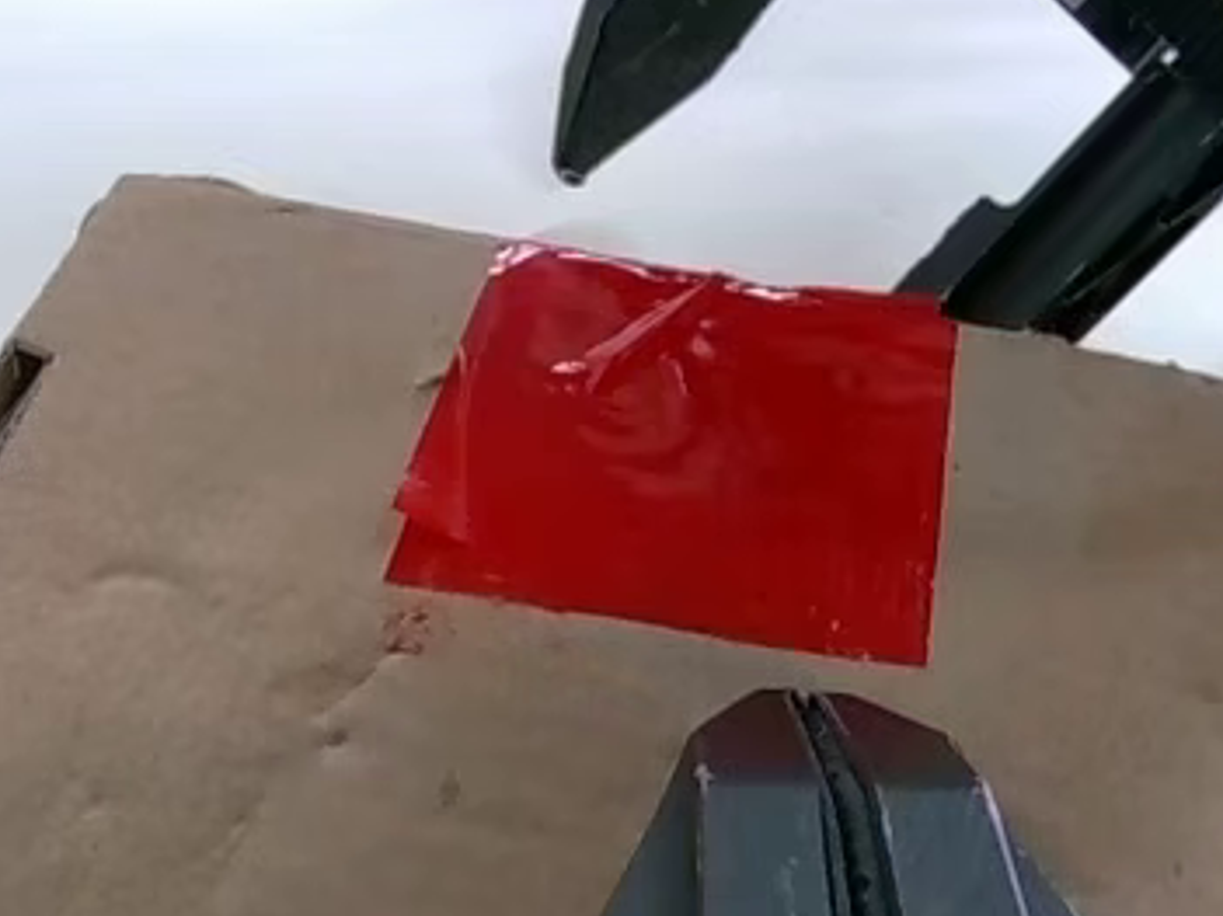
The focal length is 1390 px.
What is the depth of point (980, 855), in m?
0.075
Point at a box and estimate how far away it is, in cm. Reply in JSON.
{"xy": [141, 882], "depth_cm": 9.1}
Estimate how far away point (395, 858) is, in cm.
9.3
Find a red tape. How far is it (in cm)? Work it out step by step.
Pixel: (660, 447)
Endpoints: (429, 418), (943, 485)
Span in the image = √((943 − 429)² + (485 − 418)²) = 518 px
True span ≈ 4.4 cm
Depth = focal length × true span ÷ span in the image = 1390 × 4.4 ÷ 518 = 11.8 cm
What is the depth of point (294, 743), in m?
0.097
